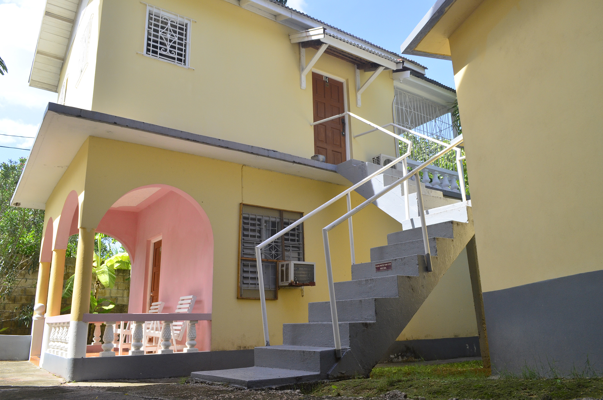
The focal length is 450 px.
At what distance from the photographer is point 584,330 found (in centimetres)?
279

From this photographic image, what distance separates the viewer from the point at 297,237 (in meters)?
7.61

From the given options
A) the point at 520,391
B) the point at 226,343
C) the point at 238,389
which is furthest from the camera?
the point at 226,343

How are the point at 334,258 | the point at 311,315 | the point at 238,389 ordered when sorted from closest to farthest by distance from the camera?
the point at 238,389 < the point at 311,315 < the point at 334,258

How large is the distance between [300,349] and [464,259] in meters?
6.65

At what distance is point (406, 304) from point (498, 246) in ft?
3.33

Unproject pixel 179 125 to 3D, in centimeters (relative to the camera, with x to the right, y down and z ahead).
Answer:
(-189, -115, 688)

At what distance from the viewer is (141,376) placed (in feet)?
18.2

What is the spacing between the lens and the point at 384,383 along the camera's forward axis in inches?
117

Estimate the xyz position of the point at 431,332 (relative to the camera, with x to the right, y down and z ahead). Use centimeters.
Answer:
(246, 250, 844)

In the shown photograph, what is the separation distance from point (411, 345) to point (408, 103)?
5790 millimetres

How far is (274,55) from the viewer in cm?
827

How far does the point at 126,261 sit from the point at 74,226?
1909mm

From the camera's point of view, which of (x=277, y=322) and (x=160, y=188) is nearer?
(x=277, y=322)

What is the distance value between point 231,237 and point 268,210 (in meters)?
0.85

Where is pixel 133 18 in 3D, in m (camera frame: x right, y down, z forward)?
(-2.61, -2.80, 6.90)

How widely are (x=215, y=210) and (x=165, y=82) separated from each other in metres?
2.16

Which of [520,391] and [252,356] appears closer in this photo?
[520,391]

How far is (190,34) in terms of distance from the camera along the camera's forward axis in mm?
7398

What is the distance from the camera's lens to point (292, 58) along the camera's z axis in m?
8.52

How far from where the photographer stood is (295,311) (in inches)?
284

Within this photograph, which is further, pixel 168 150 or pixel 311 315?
pixel 168 150

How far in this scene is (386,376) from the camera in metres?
3.77
